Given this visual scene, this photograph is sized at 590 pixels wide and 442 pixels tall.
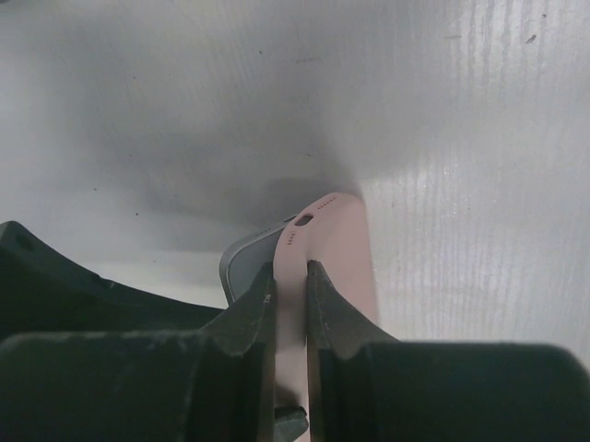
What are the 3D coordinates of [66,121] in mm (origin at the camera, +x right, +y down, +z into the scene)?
(-123, -56, 191)

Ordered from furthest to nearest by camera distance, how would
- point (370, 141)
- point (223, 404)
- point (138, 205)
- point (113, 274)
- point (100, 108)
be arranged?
1. point (113, 274)
2. point (138, 205)
3. point (100, 108)
4. point (370, 141)
5. point (223, 404)

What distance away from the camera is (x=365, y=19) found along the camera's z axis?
0.13m

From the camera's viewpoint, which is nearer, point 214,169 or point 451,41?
point 451,41

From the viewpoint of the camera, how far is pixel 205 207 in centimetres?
20.1

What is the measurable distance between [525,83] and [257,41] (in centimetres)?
10.5

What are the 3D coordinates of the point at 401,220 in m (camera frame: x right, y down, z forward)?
(0.052, -0.003, 0.178)

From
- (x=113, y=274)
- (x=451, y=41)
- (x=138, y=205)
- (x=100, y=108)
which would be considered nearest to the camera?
(x=451, y=41)

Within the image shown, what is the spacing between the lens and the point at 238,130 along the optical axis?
171 mm

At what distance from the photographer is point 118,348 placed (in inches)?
1.31

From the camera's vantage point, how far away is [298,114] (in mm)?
160

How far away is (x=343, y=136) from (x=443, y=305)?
11.2 cm

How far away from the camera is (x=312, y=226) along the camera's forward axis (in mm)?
141

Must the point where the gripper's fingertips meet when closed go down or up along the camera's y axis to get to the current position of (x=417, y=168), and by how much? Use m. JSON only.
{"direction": "up", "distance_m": 0.043}

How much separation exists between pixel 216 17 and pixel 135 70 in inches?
1.90

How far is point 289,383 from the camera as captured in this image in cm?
13.3

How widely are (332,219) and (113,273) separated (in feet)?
0.57

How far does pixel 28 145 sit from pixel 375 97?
0.647 ft

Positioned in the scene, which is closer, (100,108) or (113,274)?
(100,108)

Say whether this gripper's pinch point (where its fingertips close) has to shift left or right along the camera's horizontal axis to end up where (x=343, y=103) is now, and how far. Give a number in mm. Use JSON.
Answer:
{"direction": "right", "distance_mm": 22}

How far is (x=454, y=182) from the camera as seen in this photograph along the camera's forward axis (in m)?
0.16

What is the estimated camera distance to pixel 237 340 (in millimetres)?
72

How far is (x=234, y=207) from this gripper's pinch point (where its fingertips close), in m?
0.06

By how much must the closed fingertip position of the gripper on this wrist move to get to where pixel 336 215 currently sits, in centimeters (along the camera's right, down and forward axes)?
(2.0, -2.2, 1.6)

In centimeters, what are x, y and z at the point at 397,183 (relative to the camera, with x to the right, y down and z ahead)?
(4.7, -2.0, 16.8)

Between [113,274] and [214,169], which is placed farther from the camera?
[113,274]

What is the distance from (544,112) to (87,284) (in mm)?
192
